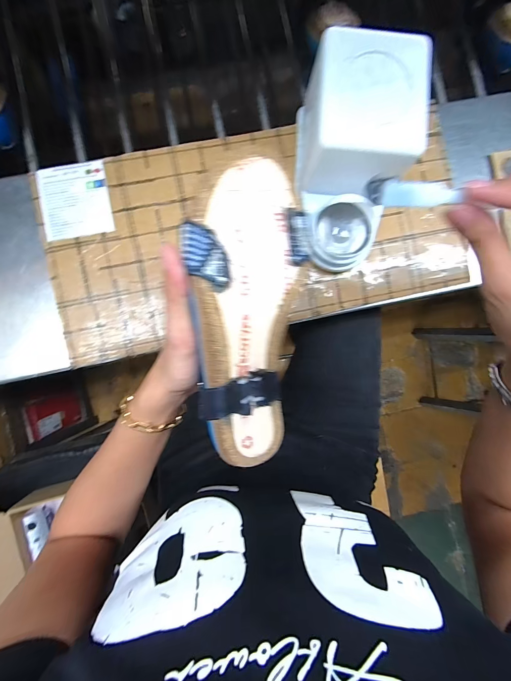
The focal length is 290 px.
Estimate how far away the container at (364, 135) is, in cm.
30.3
